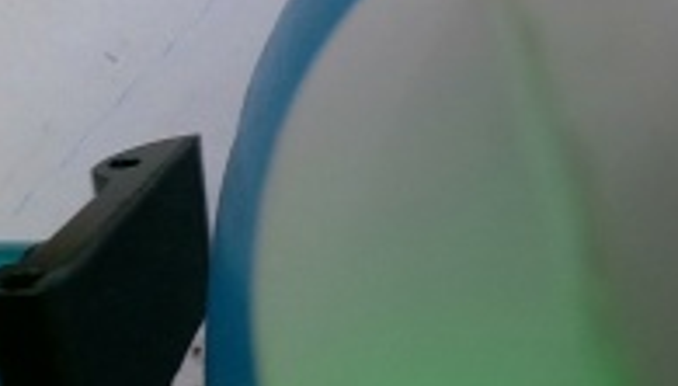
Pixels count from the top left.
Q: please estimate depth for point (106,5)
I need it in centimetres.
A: 25.1
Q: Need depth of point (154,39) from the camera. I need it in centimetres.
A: 24.5
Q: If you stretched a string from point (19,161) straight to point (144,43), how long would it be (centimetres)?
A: 5.1
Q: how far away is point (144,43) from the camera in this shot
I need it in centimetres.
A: 24.5
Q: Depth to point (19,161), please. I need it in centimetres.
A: 23.8
